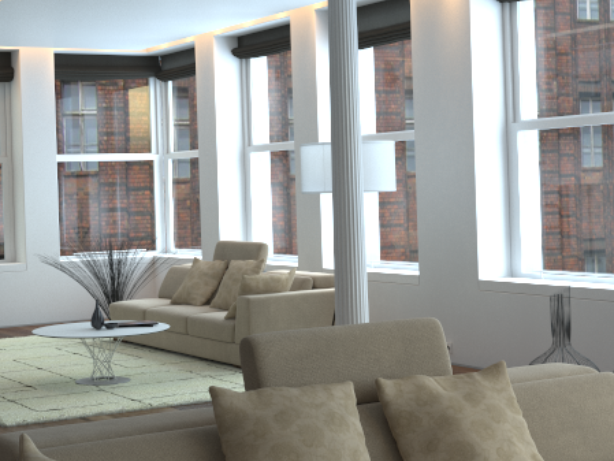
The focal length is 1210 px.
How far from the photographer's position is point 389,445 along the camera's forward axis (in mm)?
3975

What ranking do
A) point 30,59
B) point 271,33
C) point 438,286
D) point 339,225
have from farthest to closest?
point 30,59, point 271,33, point 438,286, point 339,225

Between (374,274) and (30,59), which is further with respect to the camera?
(30,59)

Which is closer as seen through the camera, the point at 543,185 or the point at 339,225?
the point at 339,225

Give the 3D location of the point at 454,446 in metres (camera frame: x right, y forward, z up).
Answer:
(0.46, 3.91, -0.68)

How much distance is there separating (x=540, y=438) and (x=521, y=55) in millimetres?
5472

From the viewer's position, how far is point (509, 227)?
9.45 m

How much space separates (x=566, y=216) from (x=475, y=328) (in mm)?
1099

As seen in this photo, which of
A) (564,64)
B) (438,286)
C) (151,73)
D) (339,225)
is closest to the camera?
(339,225)

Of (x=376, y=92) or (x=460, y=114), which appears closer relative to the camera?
(x=460, y=114)

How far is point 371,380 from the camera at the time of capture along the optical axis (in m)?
4.08

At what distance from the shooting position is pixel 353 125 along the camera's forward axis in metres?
6.58

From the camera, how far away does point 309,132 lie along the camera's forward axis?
1105cm

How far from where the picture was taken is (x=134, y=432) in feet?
12.0

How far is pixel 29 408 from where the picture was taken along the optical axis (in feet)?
25.8

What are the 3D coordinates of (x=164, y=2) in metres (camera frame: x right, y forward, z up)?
(-1.19, 10.04, 1.91)

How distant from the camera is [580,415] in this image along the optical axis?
4.45 meters

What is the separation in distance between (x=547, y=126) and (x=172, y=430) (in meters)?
5.93

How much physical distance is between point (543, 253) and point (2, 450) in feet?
20.6

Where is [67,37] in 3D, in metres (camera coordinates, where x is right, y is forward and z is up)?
(-2.42, 12.04, 1.95)

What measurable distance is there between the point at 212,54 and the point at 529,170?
4358 millimetres

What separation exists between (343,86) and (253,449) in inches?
131

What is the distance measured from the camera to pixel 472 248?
932 centimetres
